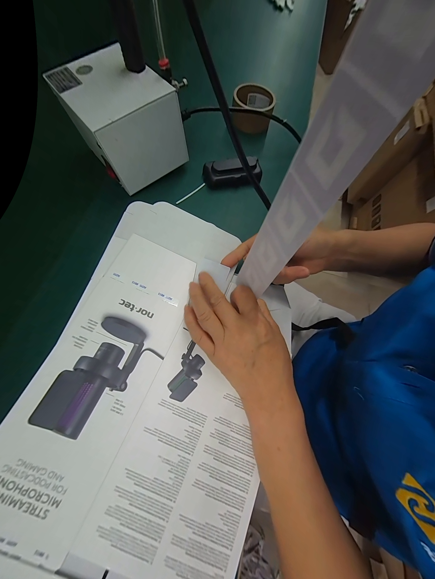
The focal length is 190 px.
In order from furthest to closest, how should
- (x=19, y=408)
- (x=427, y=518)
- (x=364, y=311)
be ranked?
(x=364, y=311) → (x=19, y=408) → (x=427, y=518)

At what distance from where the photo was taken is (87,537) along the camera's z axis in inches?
6.58

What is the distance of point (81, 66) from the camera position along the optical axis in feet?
0.887

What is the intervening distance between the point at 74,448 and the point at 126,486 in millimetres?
62

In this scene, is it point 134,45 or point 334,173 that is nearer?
point 334,173

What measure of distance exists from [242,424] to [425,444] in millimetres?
148

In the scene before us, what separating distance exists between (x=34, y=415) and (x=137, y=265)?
0.182 m

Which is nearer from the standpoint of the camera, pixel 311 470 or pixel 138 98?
pixel 311 470

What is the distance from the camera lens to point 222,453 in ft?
0.658

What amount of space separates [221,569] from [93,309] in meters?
0.282

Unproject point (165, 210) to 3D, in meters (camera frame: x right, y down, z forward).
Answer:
(-0.075, -0.114, 0.270)

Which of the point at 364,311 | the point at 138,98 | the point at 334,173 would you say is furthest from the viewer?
the point at 364,311

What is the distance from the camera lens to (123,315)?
0.221m

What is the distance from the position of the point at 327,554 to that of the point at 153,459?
0.556 feet

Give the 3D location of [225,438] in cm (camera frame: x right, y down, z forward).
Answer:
(0.9, 16.3, 20.5)

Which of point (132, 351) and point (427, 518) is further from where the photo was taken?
point (132, 351)

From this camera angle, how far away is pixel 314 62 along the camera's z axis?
526 mm

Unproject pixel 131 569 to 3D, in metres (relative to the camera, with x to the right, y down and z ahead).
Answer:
(-0.075, 0.248, 0.165)

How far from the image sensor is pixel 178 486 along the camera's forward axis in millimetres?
187

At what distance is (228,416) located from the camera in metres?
0.212

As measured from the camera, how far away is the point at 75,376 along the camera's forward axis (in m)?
0.198

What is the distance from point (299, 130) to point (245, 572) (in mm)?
1610

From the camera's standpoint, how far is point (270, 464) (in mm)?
182
